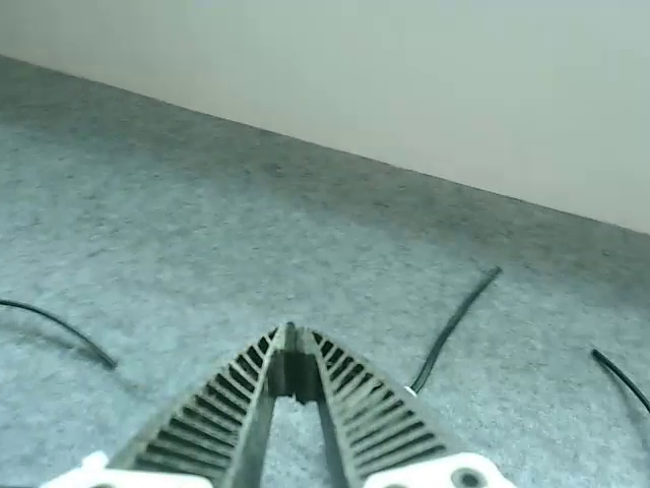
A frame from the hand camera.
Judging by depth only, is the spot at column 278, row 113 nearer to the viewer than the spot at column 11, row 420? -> Nope.
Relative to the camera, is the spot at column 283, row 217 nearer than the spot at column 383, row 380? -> Nope.
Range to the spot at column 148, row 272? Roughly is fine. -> 0.28 meters.
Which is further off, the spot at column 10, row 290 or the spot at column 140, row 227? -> The spot at column 140, row 227.
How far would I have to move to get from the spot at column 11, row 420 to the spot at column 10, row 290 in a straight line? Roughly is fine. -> 0.08 meters.
